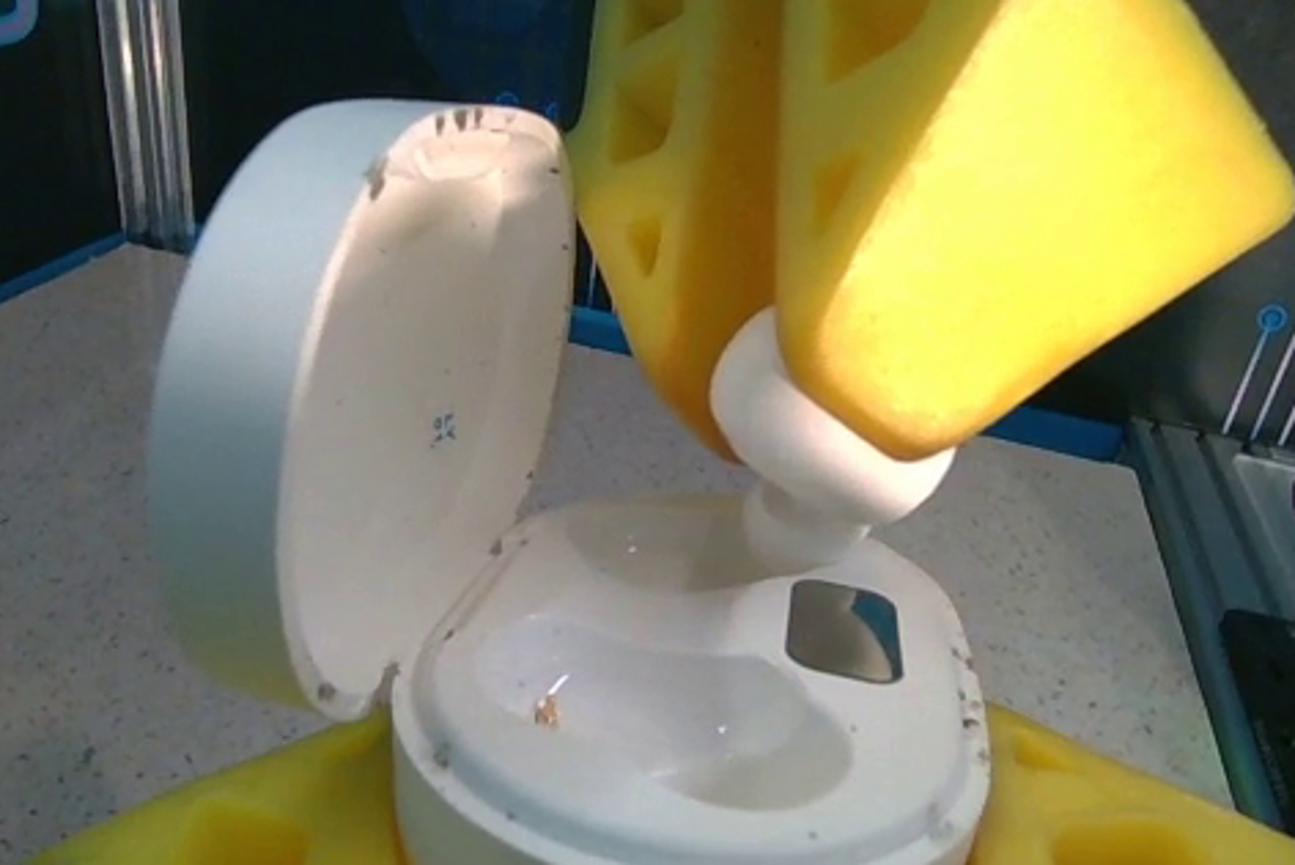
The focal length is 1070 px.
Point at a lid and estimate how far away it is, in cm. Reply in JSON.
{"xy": [283, 383], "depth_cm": 5.2}
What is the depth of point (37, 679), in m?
0.401
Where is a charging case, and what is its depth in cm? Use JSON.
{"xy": [692, 773], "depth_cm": 6.4}
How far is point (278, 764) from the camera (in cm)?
7.2
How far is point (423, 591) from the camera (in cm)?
7.9
